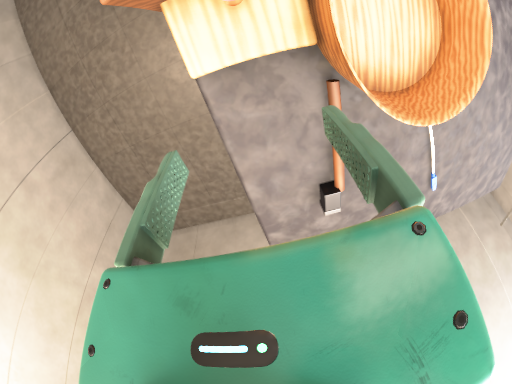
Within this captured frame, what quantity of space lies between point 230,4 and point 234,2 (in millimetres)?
14

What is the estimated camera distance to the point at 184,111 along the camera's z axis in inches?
43.66

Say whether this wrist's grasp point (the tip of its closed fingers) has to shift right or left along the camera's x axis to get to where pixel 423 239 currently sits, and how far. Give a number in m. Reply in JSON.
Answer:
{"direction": "right", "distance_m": 0.043}

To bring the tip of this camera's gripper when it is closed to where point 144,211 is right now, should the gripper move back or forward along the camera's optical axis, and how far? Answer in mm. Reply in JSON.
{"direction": "back", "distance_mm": 43}

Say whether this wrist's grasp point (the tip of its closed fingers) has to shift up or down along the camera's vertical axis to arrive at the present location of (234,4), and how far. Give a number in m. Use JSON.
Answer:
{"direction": "up", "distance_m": 0.158}

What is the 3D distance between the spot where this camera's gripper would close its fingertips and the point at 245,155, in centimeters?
21.3

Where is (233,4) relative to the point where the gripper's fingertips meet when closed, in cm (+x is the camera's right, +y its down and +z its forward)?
(-1.9, -15.7, 1.3)

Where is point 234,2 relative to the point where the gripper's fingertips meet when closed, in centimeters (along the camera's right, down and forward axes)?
(-1.7, -14.9, 0.3)

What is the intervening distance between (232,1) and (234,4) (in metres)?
0.023

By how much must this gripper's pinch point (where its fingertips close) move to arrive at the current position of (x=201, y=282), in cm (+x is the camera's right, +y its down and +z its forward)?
(-0.9, 5.8, -9.4)

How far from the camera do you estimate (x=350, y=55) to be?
23.4 cm

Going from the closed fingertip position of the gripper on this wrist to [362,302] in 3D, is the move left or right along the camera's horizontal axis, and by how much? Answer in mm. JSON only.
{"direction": "right", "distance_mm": 25}

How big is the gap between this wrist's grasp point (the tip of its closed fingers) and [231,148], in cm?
20.6

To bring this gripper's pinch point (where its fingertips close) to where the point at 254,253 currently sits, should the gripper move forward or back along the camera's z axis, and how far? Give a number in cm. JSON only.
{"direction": "back", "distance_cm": 9.1}

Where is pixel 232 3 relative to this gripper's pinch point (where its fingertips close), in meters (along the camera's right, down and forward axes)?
(-0.019, -0.152, 0.006)

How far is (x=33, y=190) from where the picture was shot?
718mm

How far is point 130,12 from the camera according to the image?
2.176 ft

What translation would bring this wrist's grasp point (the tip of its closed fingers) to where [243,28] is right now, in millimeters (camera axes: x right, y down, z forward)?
(-10, -145, 41)

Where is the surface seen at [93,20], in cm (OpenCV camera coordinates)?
(-90.5, -95.5, 62.7)
